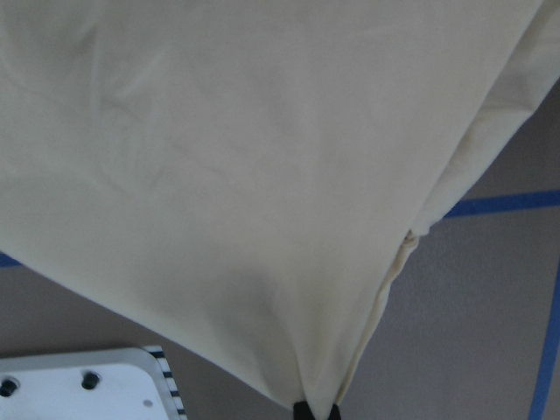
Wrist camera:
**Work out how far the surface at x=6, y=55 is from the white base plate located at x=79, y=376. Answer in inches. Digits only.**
8.4

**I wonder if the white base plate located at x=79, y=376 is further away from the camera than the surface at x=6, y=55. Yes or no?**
Yes

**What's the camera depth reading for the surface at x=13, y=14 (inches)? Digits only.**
7.3

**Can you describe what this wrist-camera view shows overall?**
A large piece of cream-colored fabric fills much of the view, narrowing to a gathered point at the bottom where dark gripper tips appear. Beneath it is a gray-brown surface marked with blue lines. A white panel with dark round knobs or bolts and a black-and-white striped edge sits in the lower left corner.

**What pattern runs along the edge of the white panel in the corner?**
Black and white stripes

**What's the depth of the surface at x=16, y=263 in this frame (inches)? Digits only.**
9.6

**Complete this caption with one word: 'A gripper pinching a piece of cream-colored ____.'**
Fabric

